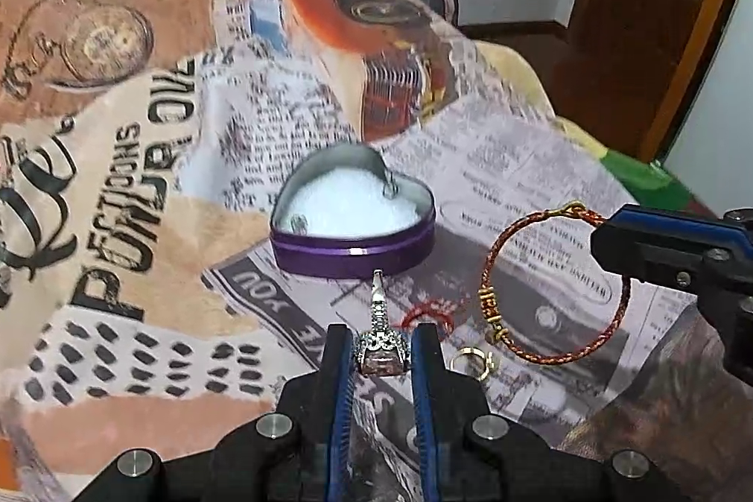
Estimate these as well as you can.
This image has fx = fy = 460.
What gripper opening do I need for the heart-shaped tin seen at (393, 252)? 0.099 meters
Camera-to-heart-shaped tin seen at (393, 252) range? 0.263 meters
